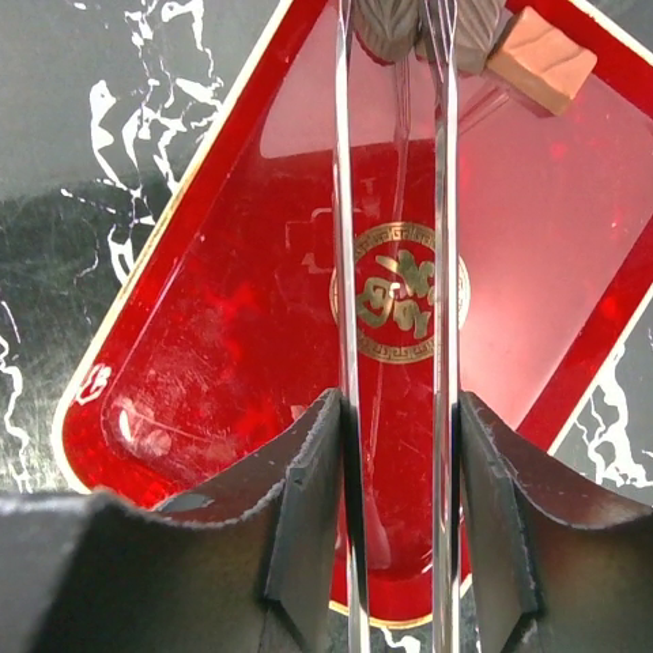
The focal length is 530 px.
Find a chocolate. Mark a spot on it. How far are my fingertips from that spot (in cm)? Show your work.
Where the fingertips would meet: at (399, 402), depth ≈ 14.9 cm
Chocolate: at (533, 55), depth ≈ 18.7 cm
Forward = object depth − fingertip depth = 18.7 − 14.9 = 3.8 cm
Right of the fingertips ≈ 4.7 cm
Down from the fingertips ≈ -11.8 cm
Distance = √(forward² + right² + down²) = √(3.8² + 4.7² + (-11.8)²) = 13.3 cm
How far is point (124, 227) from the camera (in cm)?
19.2
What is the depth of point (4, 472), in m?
0.201
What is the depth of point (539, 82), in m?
0.191
